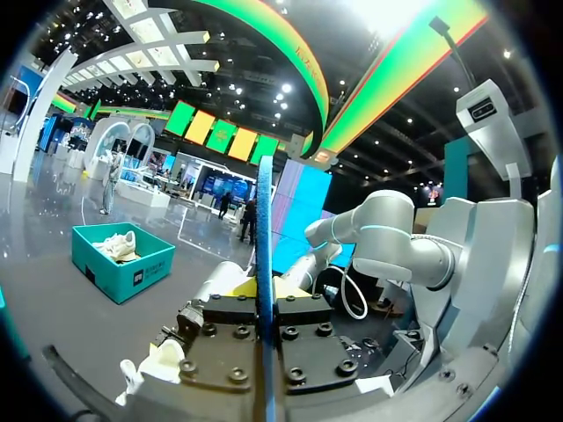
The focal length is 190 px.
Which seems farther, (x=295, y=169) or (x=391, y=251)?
(x=295, y=169)

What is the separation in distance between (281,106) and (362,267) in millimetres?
6050

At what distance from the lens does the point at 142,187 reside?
4.548 meters

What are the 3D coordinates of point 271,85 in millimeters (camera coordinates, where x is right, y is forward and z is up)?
(-106, 4404, 3520)

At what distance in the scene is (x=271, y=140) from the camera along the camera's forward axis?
6.523 meters

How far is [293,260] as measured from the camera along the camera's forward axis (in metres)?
2.356

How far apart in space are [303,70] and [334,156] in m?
3.821

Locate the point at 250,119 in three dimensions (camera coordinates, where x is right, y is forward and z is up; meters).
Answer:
(-0.947, 6.455, 3.482)

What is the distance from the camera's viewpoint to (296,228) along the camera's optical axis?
2341mm

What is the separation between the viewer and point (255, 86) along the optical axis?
462.2 cm

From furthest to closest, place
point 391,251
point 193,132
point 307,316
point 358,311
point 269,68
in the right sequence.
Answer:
point 193,132 > point 269,68 > point 358,311 > point 391,251 > point 307,316

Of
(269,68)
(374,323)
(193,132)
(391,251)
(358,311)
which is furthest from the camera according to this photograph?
(193,132)

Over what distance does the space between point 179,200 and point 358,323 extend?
665.6 cm

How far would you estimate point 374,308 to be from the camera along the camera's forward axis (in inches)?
103.03

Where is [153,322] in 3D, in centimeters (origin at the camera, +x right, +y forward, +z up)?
(-36.1, 39.0, -33.2)

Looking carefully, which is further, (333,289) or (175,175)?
(175,175)

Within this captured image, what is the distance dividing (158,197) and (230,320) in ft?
19.316

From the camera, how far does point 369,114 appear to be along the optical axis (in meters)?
3.396

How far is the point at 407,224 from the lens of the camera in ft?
0.989

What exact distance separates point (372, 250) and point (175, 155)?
7534mm

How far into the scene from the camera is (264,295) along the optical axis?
85 mm

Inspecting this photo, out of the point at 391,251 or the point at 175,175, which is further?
the point at 175,175

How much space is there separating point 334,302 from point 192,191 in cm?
595.4
